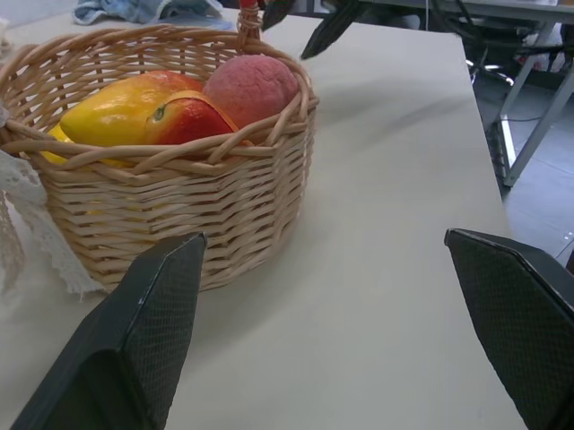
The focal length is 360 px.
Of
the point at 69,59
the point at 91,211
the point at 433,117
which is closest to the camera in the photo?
the point at 91,211

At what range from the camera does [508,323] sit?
7.4 cm

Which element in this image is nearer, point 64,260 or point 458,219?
point 64,260

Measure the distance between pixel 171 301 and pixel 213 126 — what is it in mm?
117

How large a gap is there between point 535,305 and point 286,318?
16.0 centimetres

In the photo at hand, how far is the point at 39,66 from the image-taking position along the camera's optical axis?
0.236m

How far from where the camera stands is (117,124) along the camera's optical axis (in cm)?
19.8

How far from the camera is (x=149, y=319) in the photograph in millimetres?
63

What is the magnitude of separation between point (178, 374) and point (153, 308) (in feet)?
0.068

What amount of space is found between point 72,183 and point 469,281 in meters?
0.165

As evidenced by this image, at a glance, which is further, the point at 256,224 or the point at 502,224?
the point at 502,224

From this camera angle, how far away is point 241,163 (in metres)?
0.172

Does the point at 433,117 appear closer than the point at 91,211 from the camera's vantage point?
No

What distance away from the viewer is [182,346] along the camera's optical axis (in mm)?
79

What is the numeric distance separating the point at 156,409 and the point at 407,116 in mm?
422

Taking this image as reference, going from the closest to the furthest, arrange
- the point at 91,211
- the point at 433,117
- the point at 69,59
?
1. the point at 91,211
2. the point at 69,59
3. the point at 433,117

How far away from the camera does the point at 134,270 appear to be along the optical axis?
0.072 meters

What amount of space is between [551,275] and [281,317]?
0.163 m

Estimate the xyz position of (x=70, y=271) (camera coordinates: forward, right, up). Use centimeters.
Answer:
(20.0, -12.3, -3.2)

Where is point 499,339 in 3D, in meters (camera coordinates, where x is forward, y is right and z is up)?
(0.078, 0.048, -0.028)

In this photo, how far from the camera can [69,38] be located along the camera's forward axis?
0.831ft

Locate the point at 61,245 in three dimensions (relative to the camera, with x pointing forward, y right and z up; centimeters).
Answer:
(18.8, -12.1, -1.5)

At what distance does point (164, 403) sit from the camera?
6.8 cm
